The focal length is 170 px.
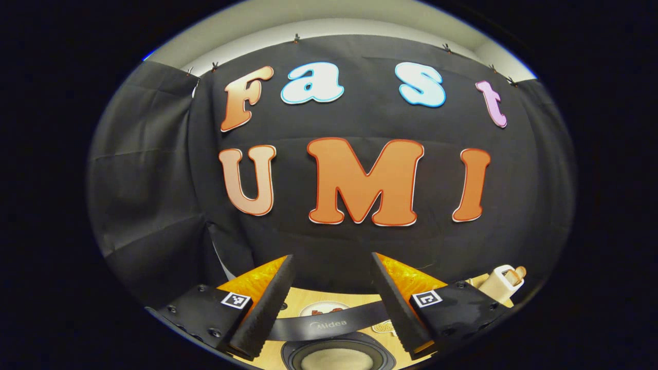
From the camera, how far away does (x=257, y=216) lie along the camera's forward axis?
64.9cm

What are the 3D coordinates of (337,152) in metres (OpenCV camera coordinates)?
(0.028, -0.122, 0.501)

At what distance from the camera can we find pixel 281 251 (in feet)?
2.146

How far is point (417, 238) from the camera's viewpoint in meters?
0.472

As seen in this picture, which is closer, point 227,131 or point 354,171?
point 354,171

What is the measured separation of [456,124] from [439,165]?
0.183 meters

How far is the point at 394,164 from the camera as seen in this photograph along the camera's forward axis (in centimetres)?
46.2

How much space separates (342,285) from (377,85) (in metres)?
0.906

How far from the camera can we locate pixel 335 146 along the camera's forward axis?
0.499 m

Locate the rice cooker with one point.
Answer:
(336, 355)

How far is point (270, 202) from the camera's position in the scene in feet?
2.002

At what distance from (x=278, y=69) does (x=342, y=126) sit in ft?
1.434

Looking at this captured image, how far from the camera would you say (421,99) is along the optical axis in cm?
41.0

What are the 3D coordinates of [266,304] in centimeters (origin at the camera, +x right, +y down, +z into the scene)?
(-3.6, 7.8, 6.6)

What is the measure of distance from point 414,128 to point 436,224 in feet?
1.173

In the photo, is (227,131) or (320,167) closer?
(320,167)

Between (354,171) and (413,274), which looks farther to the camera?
(354,171)

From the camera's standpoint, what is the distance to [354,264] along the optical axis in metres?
0.562
